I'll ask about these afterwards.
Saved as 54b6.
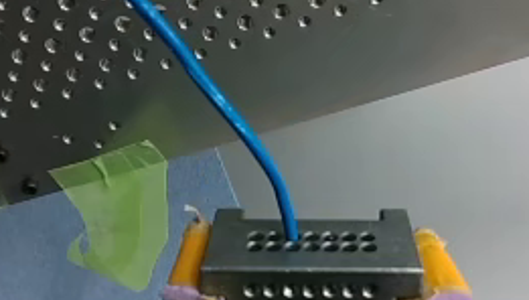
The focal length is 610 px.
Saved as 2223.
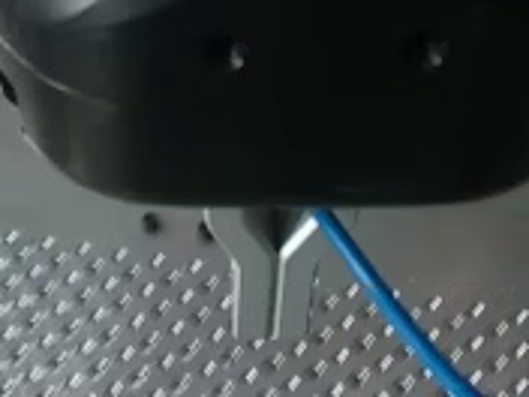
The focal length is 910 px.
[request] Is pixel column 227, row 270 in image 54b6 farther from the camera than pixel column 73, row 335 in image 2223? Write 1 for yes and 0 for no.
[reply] 0
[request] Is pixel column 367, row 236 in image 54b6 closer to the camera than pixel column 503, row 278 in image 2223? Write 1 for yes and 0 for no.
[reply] 1
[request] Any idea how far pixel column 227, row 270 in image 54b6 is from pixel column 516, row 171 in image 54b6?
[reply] ~582 millimeters.
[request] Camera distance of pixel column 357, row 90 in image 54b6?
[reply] ~362 millimeters.
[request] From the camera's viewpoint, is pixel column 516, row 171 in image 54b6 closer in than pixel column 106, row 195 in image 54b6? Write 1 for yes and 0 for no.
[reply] 0
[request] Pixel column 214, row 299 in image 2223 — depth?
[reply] ~447 millimeters.
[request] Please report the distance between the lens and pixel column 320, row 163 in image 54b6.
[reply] ~635 millimeters.
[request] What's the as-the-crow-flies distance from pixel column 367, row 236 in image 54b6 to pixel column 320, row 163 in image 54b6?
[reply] ~517 millimeters.
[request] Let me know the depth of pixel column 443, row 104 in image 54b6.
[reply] ~615 millimeters.
